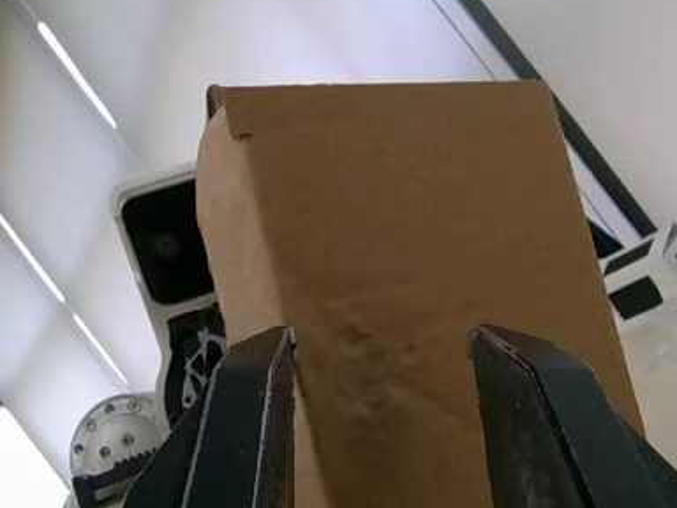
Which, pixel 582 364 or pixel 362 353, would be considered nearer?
pixel 582 364

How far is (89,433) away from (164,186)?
13.7 cm

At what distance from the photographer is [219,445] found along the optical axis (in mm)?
66

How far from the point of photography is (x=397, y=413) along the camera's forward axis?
0.11 meters

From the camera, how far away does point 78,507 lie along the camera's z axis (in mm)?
297

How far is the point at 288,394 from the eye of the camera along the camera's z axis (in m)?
0.08

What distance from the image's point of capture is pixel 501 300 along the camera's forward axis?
0.12m

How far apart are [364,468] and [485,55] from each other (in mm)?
1129

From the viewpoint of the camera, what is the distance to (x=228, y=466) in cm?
6.4

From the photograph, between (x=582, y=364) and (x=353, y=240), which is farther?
(x=353, y=240)

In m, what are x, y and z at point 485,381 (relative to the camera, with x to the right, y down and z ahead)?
(0.019, 0.017, 0.089)

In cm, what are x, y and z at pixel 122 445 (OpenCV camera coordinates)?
(-9.6, 8.5, 30.1)

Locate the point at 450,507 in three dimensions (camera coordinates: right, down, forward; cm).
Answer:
(1.7, 3.9, 10.3)

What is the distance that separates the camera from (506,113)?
0.422 feet

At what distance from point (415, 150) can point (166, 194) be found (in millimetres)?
130

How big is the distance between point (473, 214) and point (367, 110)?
2.6cm

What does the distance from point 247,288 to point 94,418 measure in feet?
0.73

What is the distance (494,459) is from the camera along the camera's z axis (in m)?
0.08

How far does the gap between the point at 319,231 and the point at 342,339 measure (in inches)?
0.69

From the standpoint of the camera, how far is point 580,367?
74 millimetres
